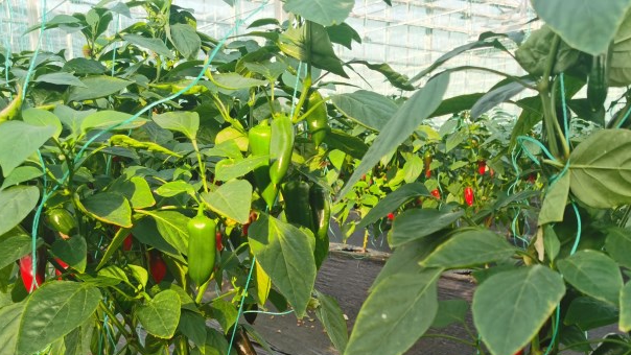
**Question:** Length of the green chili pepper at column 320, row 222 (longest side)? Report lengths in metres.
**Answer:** 0.10 m

